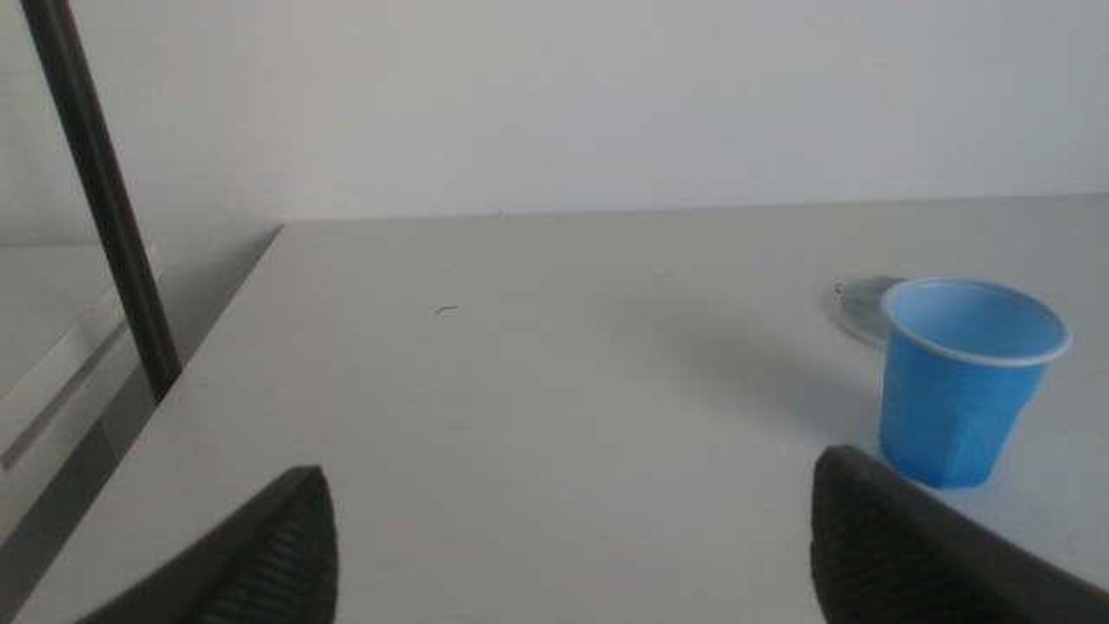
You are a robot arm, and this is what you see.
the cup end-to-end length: 9.2 centimetres.
